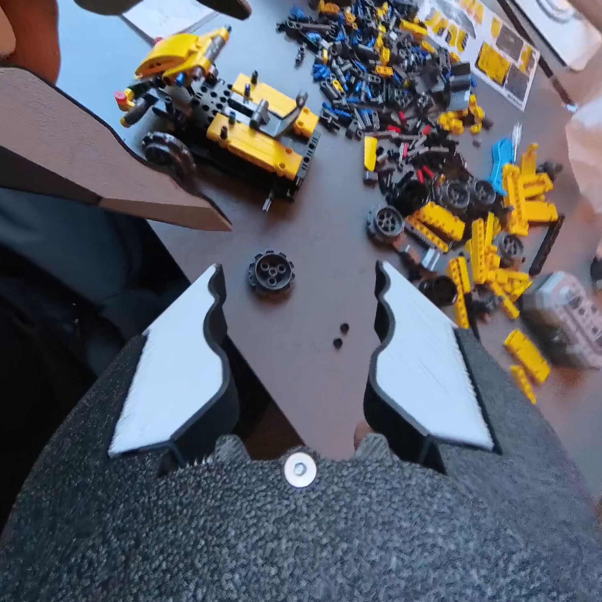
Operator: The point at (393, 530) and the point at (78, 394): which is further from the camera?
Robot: The point at (78, 394)
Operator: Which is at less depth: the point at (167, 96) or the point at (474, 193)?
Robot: The point at (167, 96)
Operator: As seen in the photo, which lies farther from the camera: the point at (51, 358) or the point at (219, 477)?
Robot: The point at (51, 358)
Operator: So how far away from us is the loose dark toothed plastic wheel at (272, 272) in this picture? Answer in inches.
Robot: 9.1 inches
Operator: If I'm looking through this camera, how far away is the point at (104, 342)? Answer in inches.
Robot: 10.7 inches
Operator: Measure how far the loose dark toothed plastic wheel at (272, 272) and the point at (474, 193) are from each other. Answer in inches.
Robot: 9.6 inches
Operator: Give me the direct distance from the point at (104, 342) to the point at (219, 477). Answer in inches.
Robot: 11.1 inches
